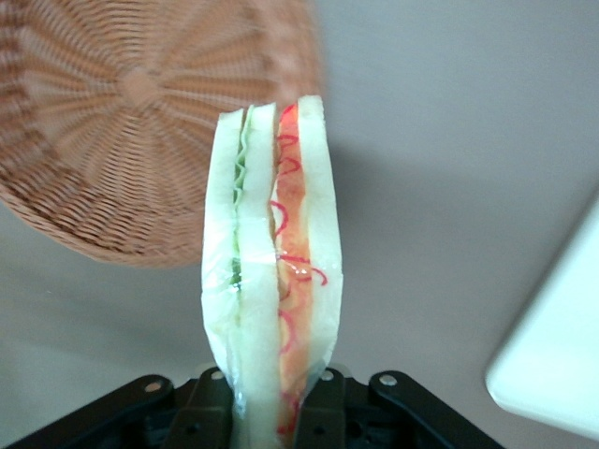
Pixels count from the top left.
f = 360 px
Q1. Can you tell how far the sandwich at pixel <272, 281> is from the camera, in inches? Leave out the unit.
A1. 4.8

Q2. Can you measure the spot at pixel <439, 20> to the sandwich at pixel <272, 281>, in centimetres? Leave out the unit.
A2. 26.1

